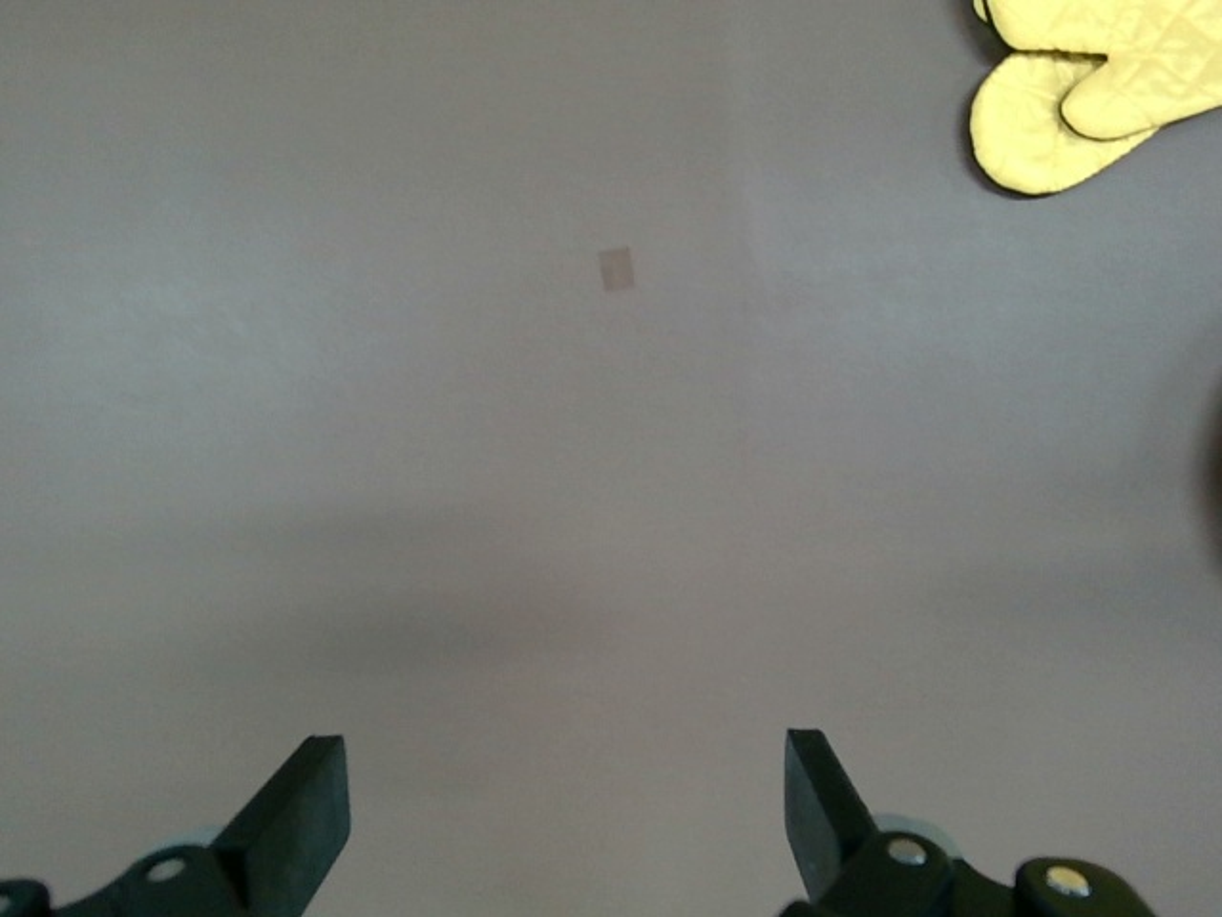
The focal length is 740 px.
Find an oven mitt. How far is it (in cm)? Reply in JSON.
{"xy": [1024, 144], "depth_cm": 51.2}
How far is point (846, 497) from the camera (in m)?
0.560
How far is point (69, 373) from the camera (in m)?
0.575
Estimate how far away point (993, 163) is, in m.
0.515
